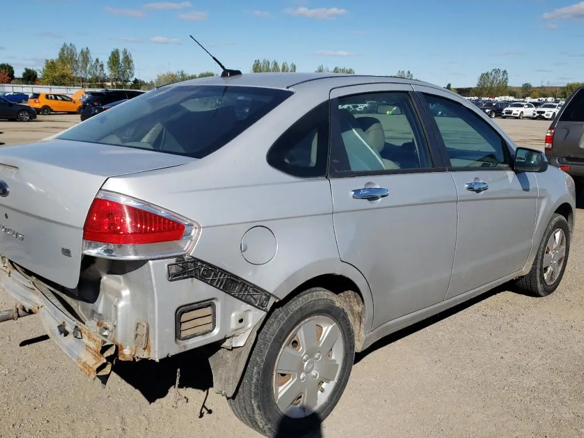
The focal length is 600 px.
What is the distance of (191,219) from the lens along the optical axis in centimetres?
254

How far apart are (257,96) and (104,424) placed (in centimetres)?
197

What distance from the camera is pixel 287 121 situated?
3.09 metres

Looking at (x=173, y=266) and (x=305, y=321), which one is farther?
(x=305, y=321)

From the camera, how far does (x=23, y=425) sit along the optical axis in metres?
3.14

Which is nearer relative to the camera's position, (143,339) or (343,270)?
(143,339)

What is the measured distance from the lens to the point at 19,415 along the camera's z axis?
324 cm

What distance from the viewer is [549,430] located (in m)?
3.33

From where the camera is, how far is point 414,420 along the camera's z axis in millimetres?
3394

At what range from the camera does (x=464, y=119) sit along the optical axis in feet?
14.5

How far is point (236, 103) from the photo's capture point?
10.9 ft

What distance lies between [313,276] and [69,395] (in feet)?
5.49

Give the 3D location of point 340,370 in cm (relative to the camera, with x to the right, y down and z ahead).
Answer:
(27, 85, 335)

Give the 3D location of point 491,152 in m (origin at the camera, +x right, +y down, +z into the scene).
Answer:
(1.49, -0.50, 4.52)

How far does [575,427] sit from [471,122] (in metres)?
2.20

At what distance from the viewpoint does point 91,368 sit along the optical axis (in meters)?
2.70

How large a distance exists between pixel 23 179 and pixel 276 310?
1.35m

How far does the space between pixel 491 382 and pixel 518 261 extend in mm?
1320

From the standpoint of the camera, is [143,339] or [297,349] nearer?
[143,339]

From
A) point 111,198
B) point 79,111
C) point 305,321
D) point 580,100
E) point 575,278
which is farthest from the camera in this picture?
point 79,111

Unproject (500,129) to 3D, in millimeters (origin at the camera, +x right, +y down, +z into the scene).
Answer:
(1587, -677, 4630)

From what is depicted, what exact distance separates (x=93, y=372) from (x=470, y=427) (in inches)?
80.9

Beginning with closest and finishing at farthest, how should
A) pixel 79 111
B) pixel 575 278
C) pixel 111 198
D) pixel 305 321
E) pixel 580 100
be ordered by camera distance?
pixel 111 198, pixel 305 321, pixel 575 278, pixel 580 100, pixel 79 111
